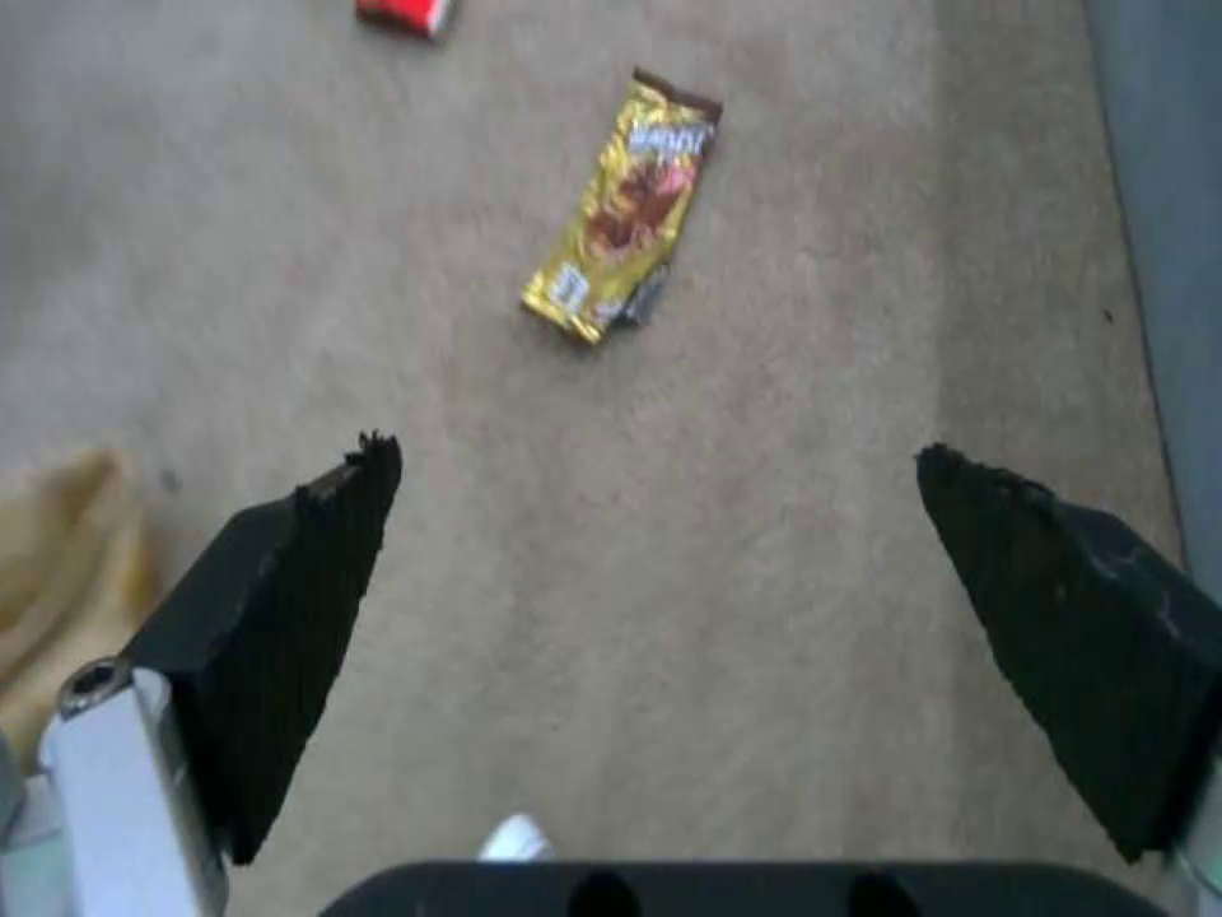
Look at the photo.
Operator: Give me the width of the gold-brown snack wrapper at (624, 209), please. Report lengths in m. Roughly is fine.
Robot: About 0.07 m, judging by the image.
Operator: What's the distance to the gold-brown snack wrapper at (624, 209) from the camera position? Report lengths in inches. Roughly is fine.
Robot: 17 in from the camera.
